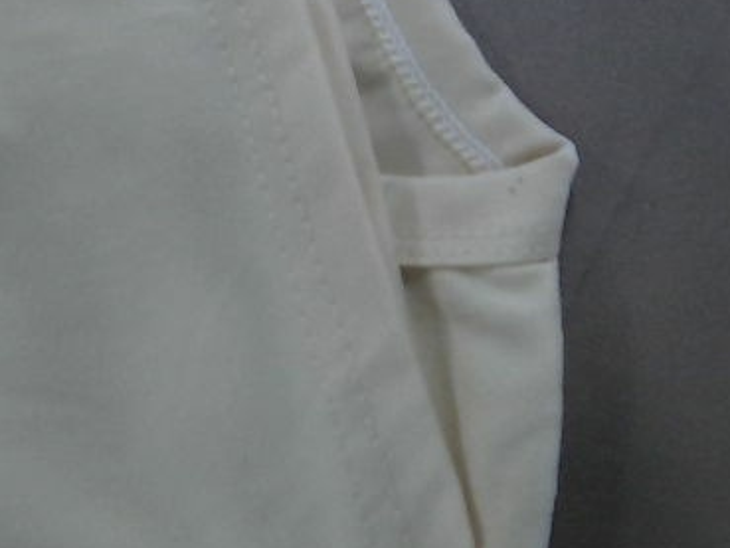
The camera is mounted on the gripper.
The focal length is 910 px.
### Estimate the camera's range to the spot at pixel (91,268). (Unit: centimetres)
17.3

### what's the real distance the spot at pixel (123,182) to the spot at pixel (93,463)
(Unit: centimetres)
5.1

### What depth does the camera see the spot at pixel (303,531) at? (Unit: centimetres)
15.9

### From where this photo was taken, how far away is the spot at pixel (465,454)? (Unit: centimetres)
15.9

